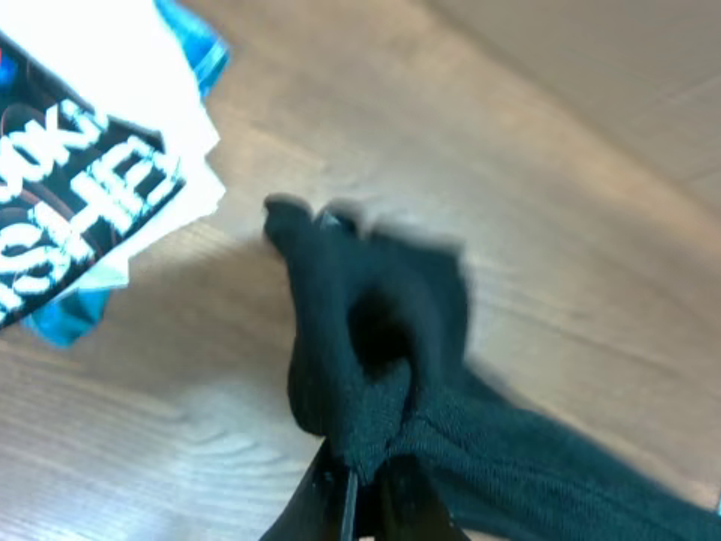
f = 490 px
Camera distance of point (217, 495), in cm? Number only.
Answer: 43.9
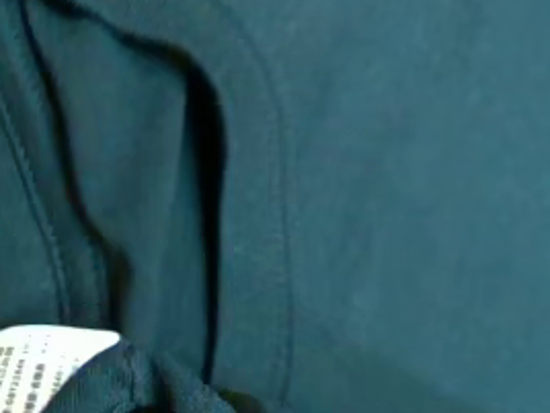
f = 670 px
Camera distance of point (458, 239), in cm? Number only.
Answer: 19.8
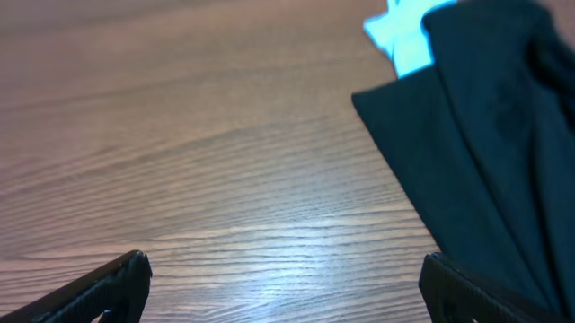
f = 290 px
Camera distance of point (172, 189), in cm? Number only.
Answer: 32.3
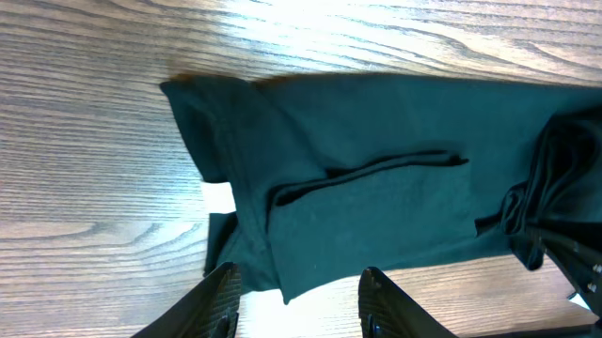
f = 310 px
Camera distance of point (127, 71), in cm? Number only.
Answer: 17.4
